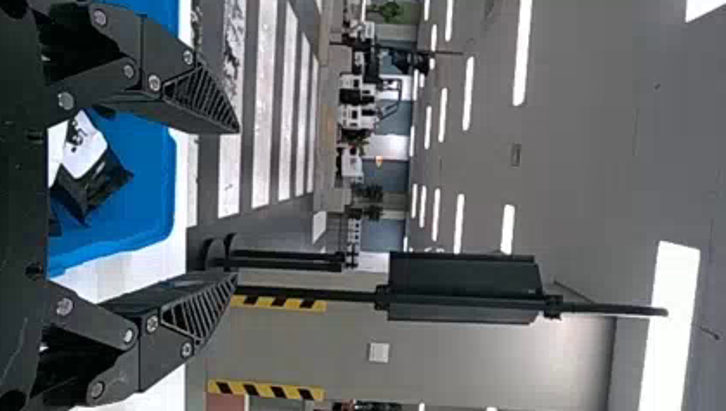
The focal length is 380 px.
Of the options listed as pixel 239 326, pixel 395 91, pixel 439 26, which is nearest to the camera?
pixel 239 326

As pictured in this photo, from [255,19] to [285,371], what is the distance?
106.80 inches

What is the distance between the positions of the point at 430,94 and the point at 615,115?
6087 millimetres

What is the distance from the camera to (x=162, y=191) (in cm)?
43.0

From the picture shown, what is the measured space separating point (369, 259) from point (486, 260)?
25.373ft

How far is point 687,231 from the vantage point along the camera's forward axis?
1873 mm

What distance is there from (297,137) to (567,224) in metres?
3.233

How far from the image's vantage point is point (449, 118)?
6925mm

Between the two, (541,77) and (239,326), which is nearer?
(239,326)

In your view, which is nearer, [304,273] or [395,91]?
[304,273]

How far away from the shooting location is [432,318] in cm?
172.2

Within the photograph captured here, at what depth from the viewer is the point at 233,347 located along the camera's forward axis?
239.4 centimetres

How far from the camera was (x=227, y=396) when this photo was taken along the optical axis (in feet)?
8.875

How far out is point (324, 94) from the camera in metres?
6.308

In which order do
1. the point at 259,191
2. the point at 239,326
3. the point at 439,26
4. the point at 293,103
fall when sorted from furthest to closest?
1. the point at 439,26
2. the point at 293,103
3. the point at 259,191
4. the point at 239,326

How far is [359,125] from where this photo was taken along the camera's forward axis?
7.947m

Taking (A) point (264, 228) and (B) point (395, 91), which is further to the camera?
(B) point (395, 91)

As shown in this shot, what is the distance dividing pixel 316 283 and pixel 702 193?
217.9 cm

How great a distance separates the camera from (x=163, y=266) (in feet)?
1.866

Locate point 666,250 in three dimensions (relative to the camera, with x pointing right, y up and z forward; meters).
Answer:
(1.605, -0.239, 1.969)

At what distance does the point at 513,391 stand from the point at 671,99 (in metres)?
1.922

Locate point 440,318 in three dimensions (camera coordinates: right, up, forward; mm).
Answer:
(356, -516, 1719)

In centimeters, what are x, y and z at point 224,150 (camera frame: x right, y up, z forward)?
(-93.6, 37.5, 252.5)
